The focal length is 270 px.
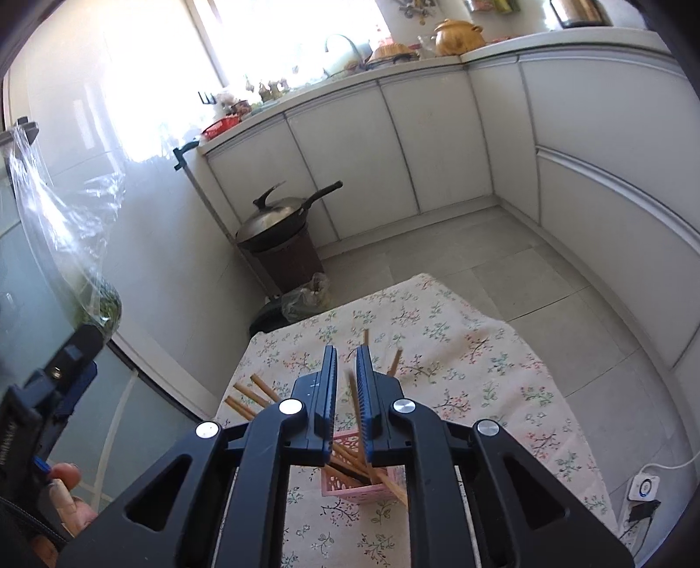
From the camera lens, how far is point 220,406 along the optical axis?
493 millimetres

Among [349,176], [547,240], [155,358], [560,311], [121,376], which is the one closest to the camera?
[121,376]

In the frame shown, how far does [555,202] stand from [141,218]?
1.296 metres

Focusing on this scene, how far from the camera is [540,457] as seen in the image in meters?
0.225

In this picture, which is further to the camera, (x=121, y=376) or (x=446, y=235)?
(x=446, y=235)

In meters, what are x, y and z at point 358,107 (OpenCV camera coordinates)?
(0.053, -0.735, 0.910)

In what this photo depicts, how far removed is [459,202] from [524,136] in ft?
1.706

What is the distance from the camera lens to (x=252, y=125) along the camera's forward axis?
3.032 feet

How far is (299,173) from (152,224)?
65.3 centimetres

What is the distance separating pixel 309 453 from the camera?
0.216 feet

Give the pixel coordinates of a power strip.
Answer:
(641, 490)

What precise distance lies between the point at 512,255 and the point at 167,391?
1.159 m

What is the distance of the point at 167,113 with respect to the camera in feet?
2.413

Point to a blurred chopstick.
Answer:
[356,406]

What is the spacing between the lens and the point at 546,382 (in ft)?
0.979

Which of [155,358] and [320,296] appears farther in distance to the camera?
[320,296]

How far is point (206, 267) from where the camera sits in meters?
0.870

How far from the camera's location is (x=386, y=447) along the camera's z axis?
6.6 cm

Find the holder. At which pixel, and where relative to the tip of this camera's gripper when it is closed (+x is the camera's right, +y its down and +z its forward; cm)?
(350, 483), offset (0.4, 17.9, 11.3)

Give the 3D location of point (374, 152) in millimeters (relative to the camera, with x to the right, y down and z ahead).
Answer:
(122, -575, 1030)
